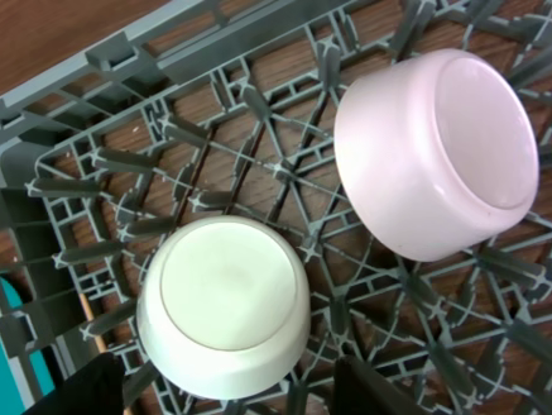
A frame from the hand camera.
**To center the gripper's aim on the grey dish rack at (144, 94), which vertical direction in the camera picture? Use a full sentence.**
To aim directly at the grey dish rack at (144, 94), the end effector must shift, in its own camera frame, up.

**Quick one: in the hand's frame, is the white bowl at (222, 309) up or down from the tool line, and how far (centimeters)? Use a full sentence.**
The up/down offset of the white bowl at (222, 309) from the tool axis, in the gripper frame, is 7.0 centimeters down.

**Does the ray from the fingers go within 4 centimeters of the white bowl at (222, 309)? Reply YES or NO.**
NO

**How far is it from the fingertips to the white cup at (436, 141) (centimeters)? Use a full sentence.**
The distance separating the white cup at (436, 141) from the fingertips is 15.1 centimeters.

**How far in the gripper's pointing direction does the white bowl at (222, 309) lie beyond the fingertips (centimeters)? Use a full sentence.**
In the pointing direction, the distance still to close between the jaws and the white bowl at (222, 309) is 12.2 centimeters.

